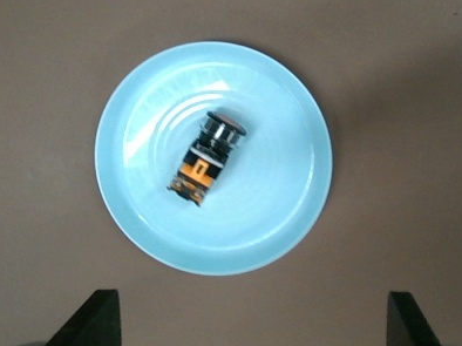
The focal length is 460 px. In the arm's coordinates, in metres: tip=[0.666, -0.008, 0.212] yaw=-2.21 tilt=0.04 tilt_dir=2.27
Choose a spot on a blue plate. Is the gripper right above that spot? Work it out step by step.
Blue plate: at (267, 198)
Spot straight below the gripper: (272, 188)
Error right in the picture ≈ -0.004 m
Error up in the picture ≈ -0.009 m
Picture right, in the arm's axes = (cos(yaw), sin(yaw)) = (cos(-2.21), sin(-2.21)) = (-0.597, -0.803)
Picture up, in the arm's axes = (-sin(yaw), cos(yaw)) = (0.803, -0.597)
Move = error right · picture right + error up · picture up = -0.004 · (-0.597, -0.803) + (-0.009) · (0.803, -0.597) = (-0.005, 0.009) m
New position = tip + move = (0.666, -0.008) + (-0.005, 0.009) = (0.661, 0.001) m
Length of the move = √((-0.005)² + 0.009²) = 0.010 m
Lined up (within 0.02 m)? 0.010 < 0.02, so yes
